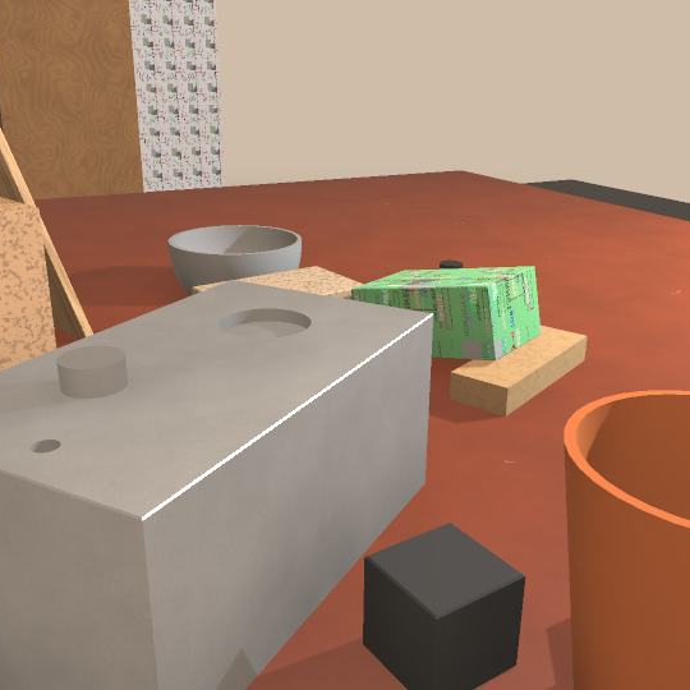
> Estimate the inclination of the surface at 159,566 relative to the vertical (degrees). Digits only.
0
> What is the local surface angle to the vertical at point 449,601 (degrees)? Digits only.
89
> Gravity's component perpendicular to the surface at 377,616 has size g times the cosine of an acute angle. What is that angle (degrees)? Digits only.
90
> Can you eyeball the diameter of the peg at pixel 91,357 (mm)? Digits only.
20
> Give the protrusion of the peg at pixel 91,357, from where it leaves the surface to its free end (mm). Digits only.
9
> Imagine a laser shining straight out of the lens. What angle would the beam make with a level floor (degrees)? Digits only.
20
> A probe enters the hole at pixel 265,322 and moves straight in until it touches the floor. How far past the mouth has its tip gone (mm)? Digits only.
5
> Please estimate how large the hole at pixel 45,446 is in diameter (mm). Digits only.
8
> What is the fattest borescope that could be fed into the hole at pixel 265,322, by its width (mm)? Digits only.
35
